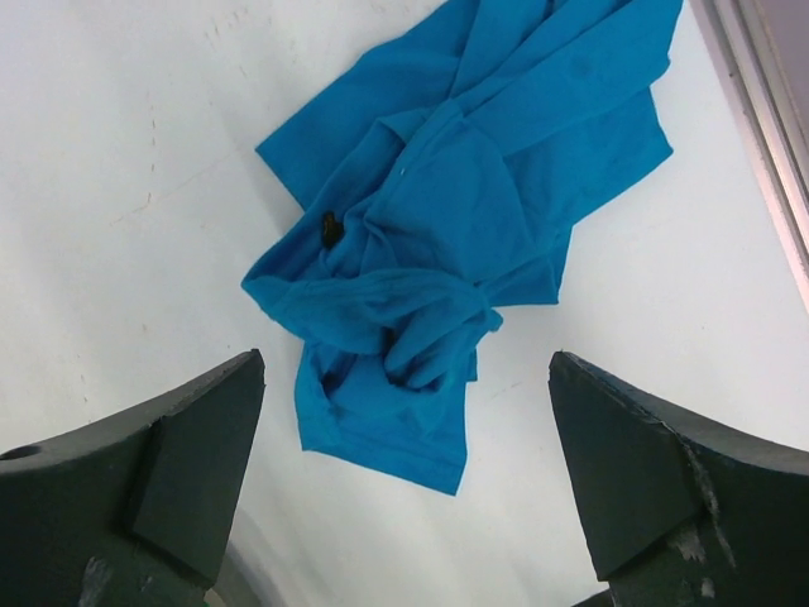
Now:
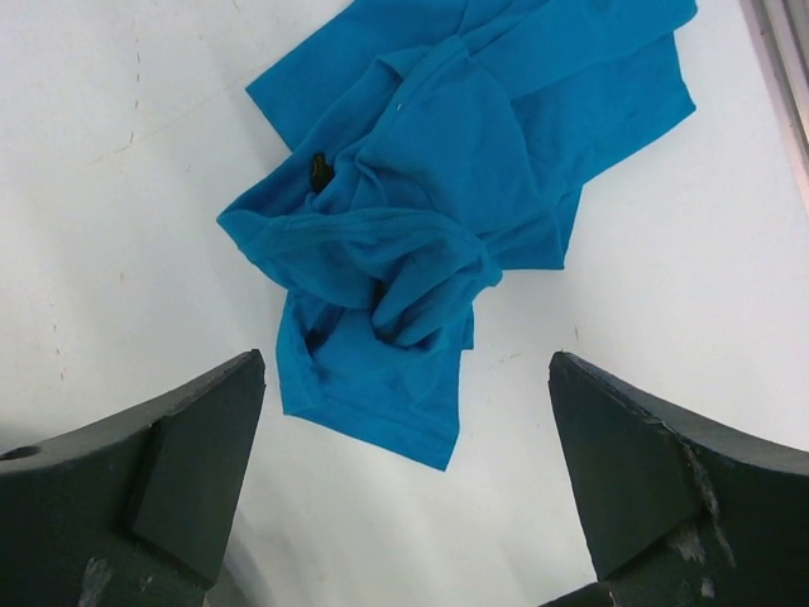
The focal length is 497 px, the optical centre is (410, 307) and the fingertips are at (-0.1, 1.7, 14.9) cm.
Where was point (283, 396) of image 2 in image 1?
[302, 435]
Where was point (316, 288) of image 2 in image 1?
[332, 340]
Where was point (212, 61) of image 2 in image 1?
[223, 124]
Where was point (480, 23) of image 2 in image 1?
[472, 84]
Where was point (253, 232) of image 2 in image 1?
[276, 296]
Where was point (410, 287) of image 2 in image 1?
[419, 337]
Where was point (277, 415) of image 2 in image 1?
[296, 451]
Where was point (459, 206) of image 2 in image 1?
[461, 260]
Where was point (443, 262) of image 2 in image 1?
[449, 316]
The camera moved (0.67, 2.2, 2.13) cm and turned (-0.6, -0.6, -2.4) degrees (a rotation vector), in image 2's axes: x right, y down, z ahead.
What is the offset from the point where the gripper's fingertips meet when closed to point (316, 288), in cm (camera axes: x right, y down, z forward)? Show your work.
Match in image 1: (332, 340)
Lens distortion: small
Corrected for the turn = (332, 340) rotated by (0.6, 0.6, 2.4) degrees = (336, 332)
Parallax in y = 332 - 288 = 44 px
Pixels from centre = 332 - 307 = 25 px
Depth = (focal length * move down - pixels from centre * move ahead) / parallax = (497 * 2.2 - 25 * 2.13) / 44 = (1093.4 - 53.25) / 44 = 1040.15 / 44 = 23.6 cm
Right of the camera = (x - centre x) * depth / focal length = (316 - 410) * 23.6 / 497 = -4.5 cm
Down from the camera = (y - centre y) * depth / focal length = (288 - 307) * 23.6 / 497 = -0.9 cm
From the fingertips = (right, down, depth) - fingertips = (-4.5, -0.9, 23.6) - (-0.1, 1.7, 14.9) = (-4.4, -2.6, 8.7) cm
Between the fingers? no
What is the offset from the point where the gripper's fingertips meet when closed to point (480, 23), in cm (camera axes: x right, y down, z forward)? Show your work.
Match in image 1: (472, 84)
Lens distortion: small
Corrected for the turn = (472, 84) rotated by (0.6, 0.6, 2.4) degrees = (487, 80)
Parallax in y = 80 - 23 = 57 px
Pixels from centre = 80 - 307 = -227 px
Depth = (focal length * move down - pixels from centre * move ahead) / parallax = (497 * 2.2 - (-227) * 2.13) / 57 = (1093.4 - (-483.51)) / 57 = 1576.91 / 57 = 27.7 cm
Right of the camera ≈ 4.0 cm
Down from the camera ≈ -16.0 cm
From the fingertips = (right, down, depth) - fingertips = (4.0, -16.0, 27.7) - (-0.1, 1.7, 14.9) = (4.1, -17.7, 12.8) cm
Between the fingers? no
